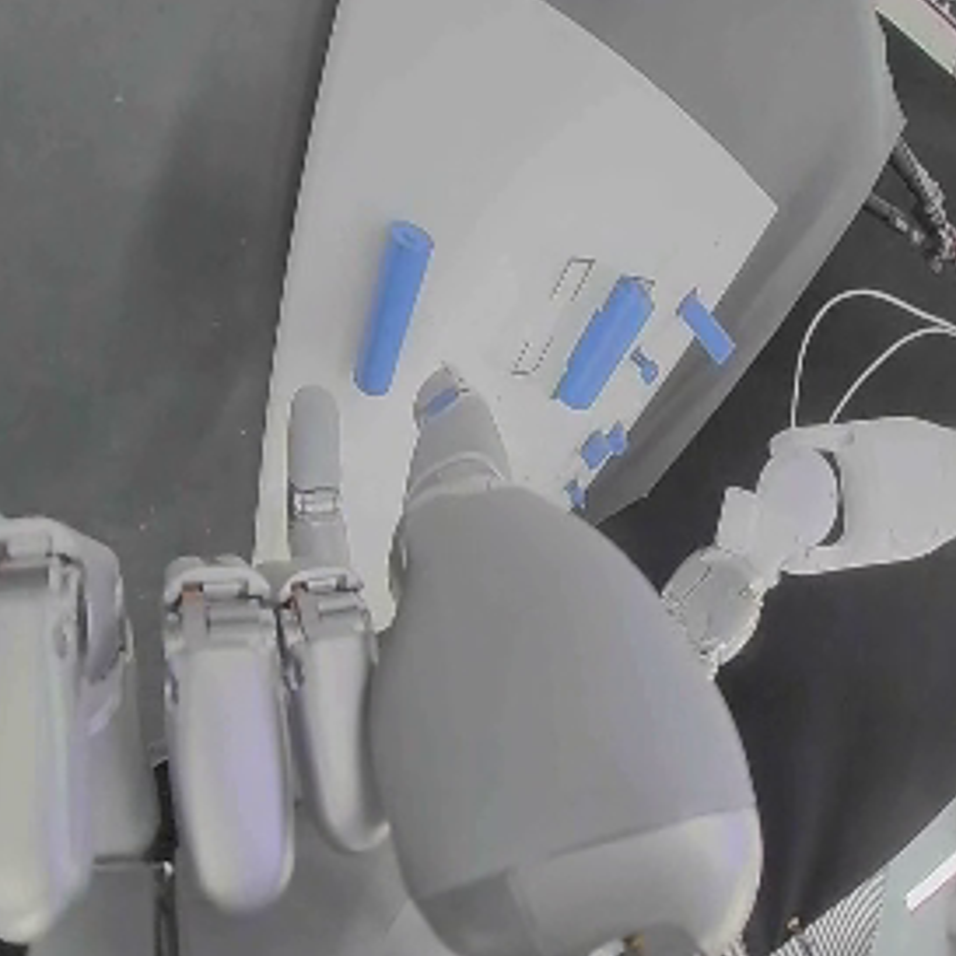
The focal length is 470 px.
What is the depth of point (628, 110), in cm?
15.8
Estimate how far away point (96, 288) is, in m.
0.11
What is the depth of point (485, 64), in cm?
11.9
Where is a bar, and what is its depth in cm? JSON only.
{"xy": [397, 306], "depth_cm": 15.3}
